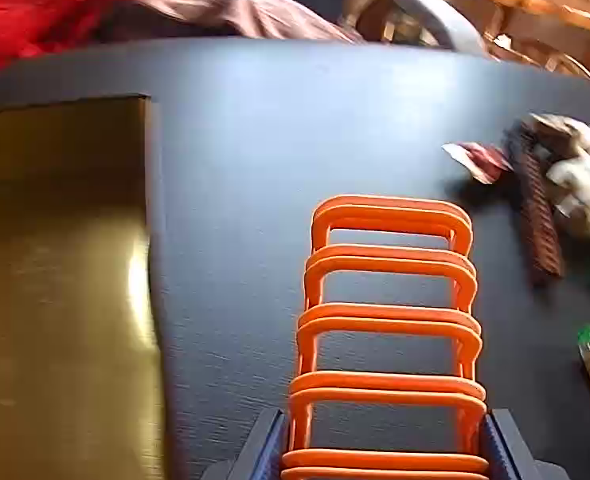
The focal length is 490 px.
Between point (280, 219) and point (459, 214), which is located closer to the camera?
point (459, 214)

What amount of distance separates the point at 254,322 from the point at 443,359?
0.318ft

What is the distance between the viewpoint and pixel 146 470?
17.5 cm

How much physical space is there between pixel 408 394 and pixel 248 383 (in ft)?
0.391

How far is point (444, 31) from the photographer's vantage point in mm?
643

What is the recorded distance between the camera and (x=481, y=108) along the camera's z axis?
0.440 metres

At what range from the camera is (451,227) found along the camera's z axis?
0.452 ft

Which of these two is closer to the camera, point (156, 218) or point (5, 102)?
point (156, 218)

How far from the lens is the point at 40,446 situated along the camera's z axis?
17.3cm

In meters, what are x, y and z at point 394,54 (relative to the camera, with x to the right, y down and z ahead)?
(0.100, -0.202, 0.495)

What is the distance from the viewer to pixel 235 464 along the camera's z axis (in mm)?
92

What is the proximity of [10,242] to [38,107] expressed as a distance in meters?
0.077

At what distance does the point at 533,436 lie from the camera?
204 mm

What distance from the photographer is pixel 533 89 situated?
508mm

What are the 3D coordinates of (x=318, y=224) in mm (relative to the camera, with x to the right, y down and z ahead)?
(7, -5, 144)

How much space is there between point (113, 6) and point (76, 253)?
44.5cm

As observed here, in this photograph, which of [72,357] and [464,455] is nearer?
[464,455]

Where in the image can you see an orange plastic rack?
(384, 371)
